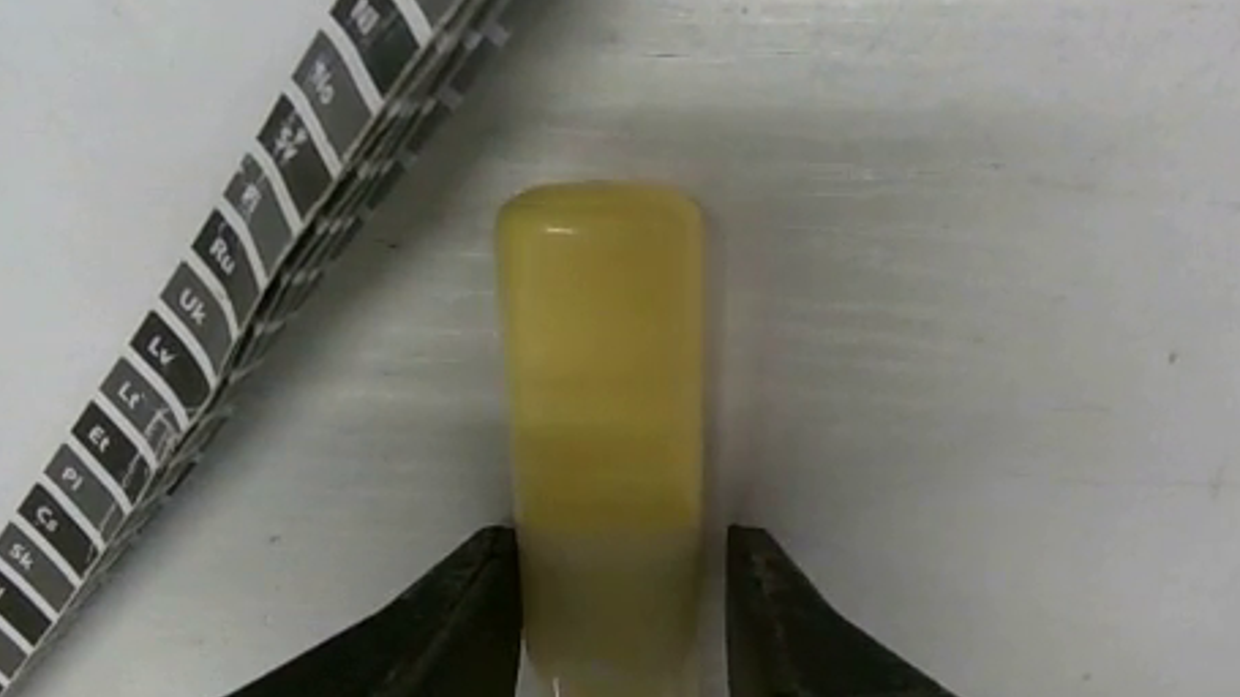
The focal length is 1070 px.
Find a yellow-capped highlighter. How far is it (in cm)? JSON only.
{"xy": [598, 257], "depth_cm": 12.1}
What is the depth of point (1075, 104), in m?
0.129
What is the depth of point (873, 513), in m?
0.148
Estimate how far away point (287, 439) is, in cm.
14.4
